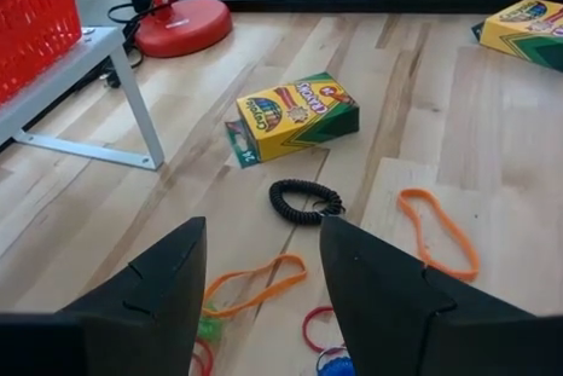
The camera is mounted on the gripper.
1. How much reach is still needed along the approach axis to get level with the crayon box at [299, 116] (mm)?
246 millimeters
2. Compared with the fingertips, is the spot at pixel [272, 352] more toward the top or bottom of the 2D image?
bottom
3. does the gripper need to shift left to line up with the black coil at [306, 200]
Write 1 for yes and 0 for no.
0
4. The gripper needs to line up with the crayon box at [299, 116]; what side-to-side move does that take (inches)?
2.0 inches to the right
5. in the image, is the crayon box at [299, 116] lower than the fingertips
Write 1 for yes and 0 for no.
0
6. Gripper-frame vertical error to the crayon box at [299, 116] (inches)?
1.0 inches down
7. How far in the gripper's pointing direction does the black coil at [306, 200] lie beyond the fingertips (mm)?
187 millimeters
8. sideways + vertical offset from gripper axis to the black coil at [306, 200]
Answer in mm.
49 millimeters to the right, 80 millimeters down
